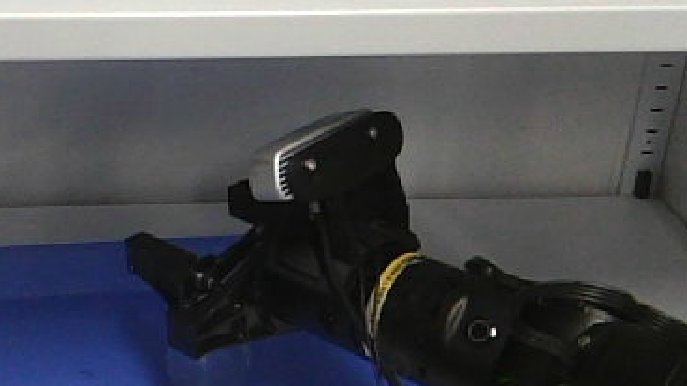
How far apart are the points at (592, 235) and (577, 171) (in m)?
0.082
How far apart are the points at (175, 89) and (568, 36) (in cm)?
43.2
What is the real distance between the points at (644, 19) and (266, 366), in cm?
32.5
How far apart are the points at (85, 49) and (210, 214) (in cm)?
42.7
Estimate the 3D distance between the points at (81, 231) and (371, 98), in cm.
26.7
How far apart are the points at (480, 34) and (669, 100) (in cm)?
48.9
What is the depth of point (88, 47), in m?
0.364
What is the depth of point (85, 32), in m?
0.361
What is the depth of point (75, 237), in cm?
74.5
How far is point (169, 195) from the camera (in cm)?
80.9
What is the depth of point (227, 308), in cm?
45.0
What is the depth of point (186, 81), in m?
0.765
